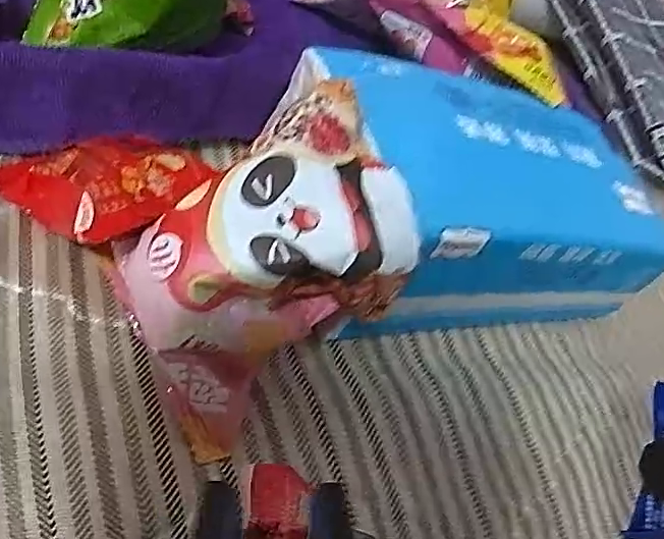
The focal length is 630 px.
> Which is further into the scene, pixel (135, 527) or pixel (74, 150)?
Pixel (74, 150) is further away.
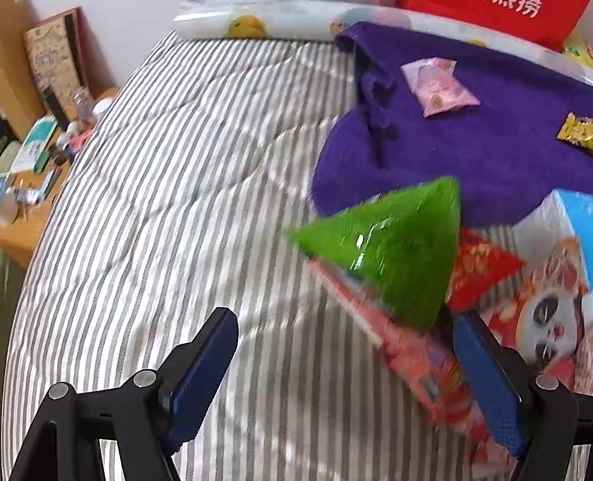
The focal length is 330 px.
> Which is further into the scene, pixel (263, 119) or pixel (347, 176)?
Pixel (263, 119) is further away.
